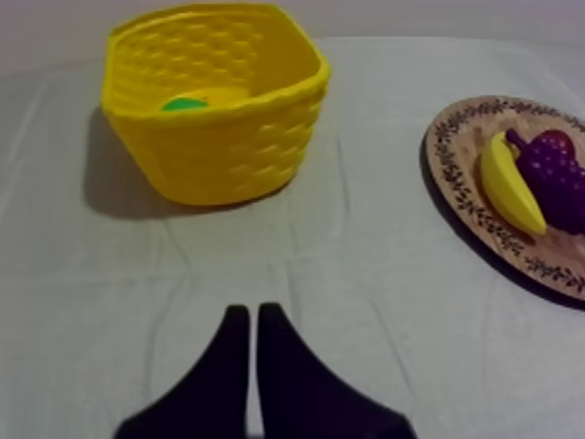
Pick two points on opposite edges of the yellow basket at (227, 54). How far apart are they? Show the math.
True size ~ 17.5 cm
Edges: (102, 104), (320, 104)
Apparent size = 320 - 102 = 218 px
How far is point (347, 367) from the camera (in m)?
0.296
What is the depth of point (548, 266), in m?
0.328
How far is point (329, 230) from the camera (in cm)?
38.7
